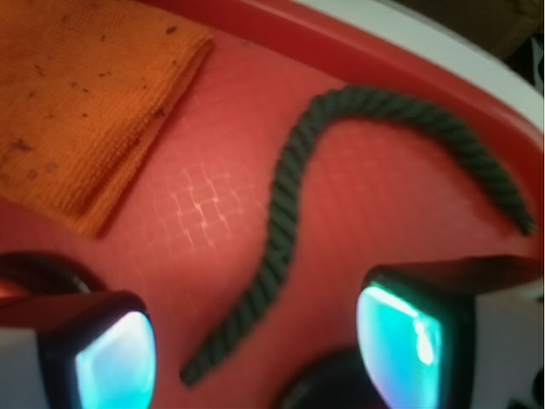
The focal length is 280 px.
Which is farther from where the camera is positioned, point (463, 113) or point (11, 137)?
point (463, 113)

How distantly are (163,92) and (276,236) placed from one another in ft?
0.24

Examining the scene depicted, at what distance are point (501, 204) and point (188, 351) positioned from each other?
15.4 cm

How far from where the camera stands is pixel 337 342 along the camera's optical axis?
0.378 ft

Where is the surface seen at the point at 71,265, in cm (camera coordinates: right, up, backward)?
(-8.0, -2.4, -11.7)

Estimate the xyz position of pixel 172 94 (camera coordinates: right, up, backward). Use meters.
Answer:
(-0.035, 0.047, -0.114)

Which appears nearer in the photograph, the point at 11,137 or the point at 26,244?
the point at 11,137

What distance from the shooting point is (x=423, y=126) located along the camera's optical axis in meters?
0.12

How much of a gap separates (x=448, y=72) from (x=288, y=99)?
0.241 feet

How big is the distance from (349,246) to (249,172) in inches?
2.10

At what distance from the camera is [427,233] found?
4.78 inches

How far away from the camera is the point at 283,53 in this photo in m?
0.13

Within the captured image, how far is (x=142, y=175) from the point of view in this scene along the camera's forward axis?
121 mm

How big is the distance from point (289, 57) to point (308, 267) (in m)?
0.10

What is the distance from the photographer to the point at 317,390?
0.11 metres

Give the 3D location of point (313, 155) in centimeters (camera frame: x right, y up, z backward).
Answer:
(2.4, 2.3, -12.4)

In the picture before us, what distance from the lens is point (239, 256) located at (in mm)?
118

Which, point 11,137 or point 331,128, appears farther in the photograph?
point 331,128

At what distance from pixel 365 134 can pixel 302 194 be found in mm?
41

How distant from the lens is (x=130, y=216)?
4.69 inches

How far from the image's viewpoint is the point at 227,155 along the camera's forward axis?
123mm
